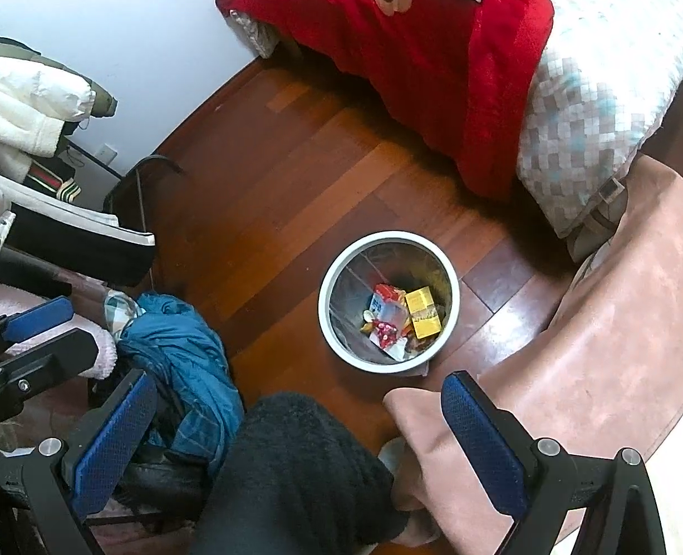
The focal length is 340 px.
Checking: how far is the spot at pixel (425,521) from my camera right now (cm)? Its depth is about 54.9 centimetres.
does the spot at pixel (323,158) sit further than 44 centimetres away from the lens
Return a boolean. True
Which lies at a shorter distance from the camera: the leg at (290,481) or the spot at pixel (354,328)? It looks like the leg at (290,481) is nearer.
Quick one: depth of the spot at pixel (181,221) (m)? Estimated at 1.185 metres.
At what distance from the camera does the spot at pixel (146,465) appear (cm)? Close to 53.3 centimetres.
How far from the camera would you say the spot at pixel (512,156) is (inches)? About 22.8 inches from the camera.
